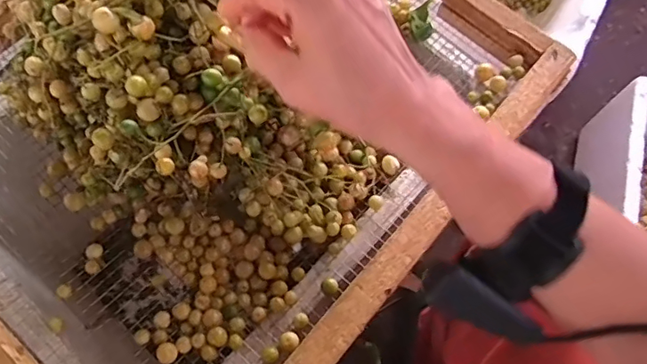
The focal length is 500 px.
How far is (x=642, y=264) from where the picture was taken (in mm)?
278

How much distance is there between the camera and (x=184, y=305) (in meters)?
0.40

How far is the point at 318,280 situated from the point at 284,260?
0.113 ft

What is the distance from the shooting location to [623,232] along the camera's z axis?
283 mm

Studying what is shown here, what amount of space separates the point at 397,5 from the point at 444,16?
6.2 centimetres

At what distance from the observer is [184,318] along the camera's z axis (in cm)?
39.8

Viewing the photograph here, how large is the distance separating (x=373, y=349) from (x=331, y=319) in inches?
15.51

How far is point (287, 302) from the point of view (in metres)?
0.42

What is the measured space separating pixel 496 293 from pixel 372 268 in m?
0.13

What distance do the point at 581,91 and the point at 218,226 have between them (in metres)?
0.87

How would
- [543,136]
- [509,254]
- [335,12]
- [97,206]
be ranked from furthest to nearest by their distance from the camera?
[543,136] → [97,206] → [509,254] → [335,12]

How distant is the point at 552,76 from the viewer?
0.53 m

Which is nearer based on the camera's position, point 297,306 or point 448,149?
point 448,149

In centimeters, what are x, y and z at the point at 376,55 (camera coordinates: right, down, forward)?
(2.5, -6.1, 24.8)

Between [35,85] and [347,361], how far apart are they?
55.7 centimetres

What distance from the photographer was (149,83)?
347 mm

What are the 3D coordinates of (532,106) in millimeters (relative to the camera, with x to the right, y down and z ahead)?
(209, -75, 511)

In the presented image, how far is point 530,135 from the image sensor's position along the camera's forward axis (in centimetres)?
95.4

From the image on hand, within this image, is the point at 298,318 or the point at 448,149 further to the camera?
the point at 298,318

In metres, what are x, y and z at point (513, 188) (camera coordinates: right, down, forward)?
(0.100, 0.004, 0.268)

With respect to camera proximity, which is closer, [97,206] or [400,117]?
[400,117]

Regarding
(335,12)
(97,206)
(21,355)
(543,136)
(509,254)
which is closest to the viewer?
(335,12)

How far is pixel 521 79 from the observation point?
53.6 cm
